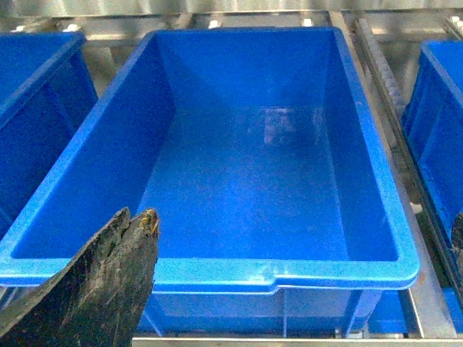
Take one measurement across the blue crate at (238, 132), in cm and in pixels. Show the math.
Actual size ≈ 35.7 cm
Opposite edges: (41, 187), (392, 178)
Apparent size = √((392 − 41)² + (187 − 178)²) = 351 px
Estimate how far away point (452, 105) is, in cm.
48.8
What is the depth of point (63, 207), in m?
0.35
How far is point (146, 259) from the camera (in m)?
0.09
